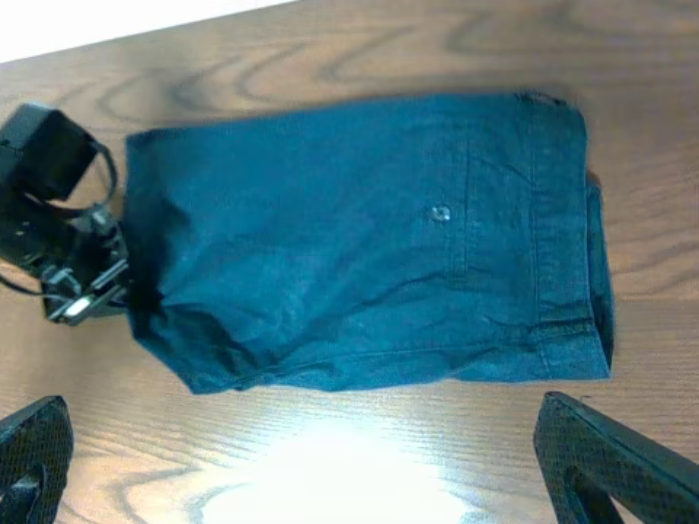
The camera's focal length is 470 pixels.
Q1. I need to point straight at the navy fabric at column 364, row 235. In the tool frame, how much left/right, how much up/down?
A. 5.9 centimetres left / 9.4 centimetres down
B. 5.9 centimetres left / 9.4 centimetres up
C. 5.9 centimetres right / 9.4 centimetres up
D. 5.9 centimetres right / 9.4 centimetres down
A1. D

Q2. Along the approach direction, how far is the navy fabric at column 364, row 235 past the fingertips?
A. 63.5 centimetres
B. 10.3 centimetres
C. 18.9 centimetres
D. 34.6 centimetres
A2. D

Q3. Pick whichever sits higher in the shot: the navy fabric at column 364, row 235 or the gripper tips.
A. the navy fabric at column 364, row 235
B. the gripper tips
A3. A

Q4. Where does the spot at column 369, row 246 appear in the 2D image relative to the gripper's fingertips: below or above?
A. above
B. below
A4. A

